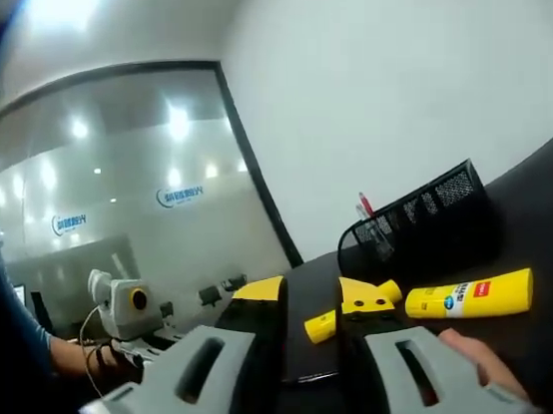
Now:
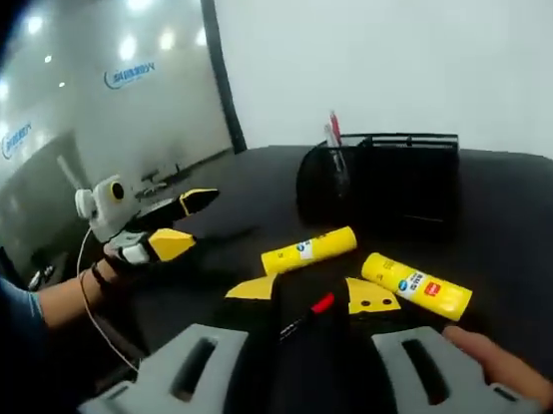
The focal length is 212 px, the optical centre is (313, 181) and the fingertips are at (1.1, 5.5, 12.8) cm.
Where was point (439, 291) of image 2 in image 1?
[490, 288]
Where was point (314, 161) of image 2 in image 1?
[351, 239]
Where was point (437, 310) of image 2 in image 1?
[494, 312]
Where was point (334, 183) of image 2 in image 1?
[377, 254]
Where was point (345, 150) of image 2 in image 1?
[377, 217]
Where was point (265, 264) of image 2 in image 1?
[308, 330]
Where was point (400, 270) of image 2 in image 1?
[444, 289]
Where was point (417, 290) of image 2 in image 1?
[466, 299]
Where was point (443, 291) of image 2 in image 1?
[495, 285]
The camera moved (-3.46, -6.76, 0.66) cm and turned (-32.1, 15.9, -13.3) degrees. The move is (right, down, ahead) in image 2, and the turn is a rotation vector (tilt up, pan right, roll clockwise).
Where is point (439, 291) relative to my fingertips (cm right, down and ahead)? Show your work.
Same point in image 1: (490, 288)
Lens distortion: too large to triangulate
Depth by eye ≈ 13.7 cm
Right of the camera ≈ 10.6 cm
Down from the camera ≈ 9.3 cm
Offset = (right, down, depth) - fingertips = (10.6, 9.3, 13.7) - (1.1, 5.5, 12.8) = (9.5, 3.8, 0.9) cm
Would the fingertips close on that exact spot? no
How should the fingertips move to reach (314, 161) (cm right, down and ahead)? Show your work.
Same point in image 1: (351, 239)
Lens distortion: too large to triangulate
Depth by eye ≈ 34.5 cm
Right of the camera = (x - centre x) × depth / focal length = (314 - 313) × 34.5 / 212 = 0.2 cm
Down from the camera = (y - centre y) × depth / focal length = (161 - 181) × 34.5 / 212 = -3.3 cm
Offset = (right, down, depth) - fingertips = (0.2, -3.3, 34.5) - (1.1, 5.5, 12.8) = (-0.9, -8.8, 21.7) cm
Would the fingertips close on that exact spot? no
